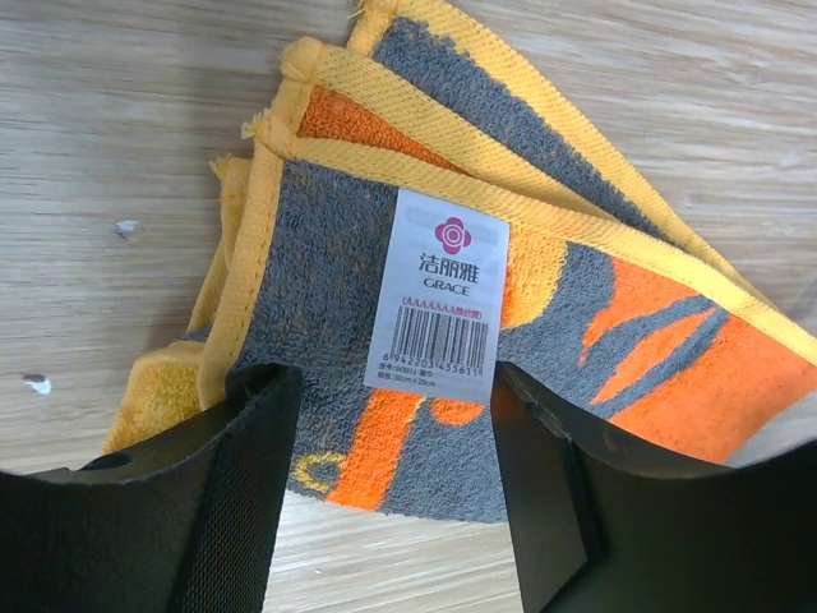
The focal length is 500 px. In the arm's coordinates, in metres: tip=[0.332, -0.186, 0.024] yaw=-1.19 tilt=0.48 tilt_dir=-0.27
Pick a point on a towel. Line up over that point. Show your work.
Towel: at (628, 316)
Going straight down, the gripper lands at: (398, 370)
Error right in the image ~ 0.083 m
Error up in the image ~ 0.003 m
Image right, in the arm's axes = (cos(yaw), sin(yaw)) = (cos(-1.19), sin(-1.19)) = (0.372, -0.928)
Image up, in the arm's axes = (-sin(yaw), cos(yaw)) = (0.928, 0.372)
Move = error right * image right + error up * image up = 0.083 * (0.372, -0.928) + 0.003 * (0.928, 0.372) = (0.034, -0.076) m
Target = tip + move = (0.332, -0.186) + (0.034, -0.076) = (0.366, -0.262) m
Distance to move = sqrt(0.034**2 + (-0.076)**2) = 0.083 m
Lined up before moving (within 0.02 m)? 0.083 >= 0.02, so no
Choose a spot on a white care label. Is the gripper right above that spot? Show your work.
White care label: at (435, 335)
Going straight down, the gripper lands at: (398, 370)
Error right in the image ~ 0.007 m
Error up in the image ~ 0.018 m
Image right, in the arm's axes = (cos(yaw), sin(yaw)) = (cos(-1.19), sin(-1.19)) = (0.372, -0.928)
Image up, in the arm's axes = (-sin(yaw), cos(yaw)) = (0.928, 0.372)
Move = error right * image right + error up * image up = 0.007 * (0.372, -0.928) + 0.018 * (0.928, 0.372) = (0.019, 0.000) m
Target = tip + move = (0.332, -0.186) + (0.019, 0.000) = (0.351, -0.186) m
Distance to move = sqrt(0.019**2 + 0.000**2) = 0.019 m
Lined up (within 0.02 m)? 0.019 < 0.02, so yes
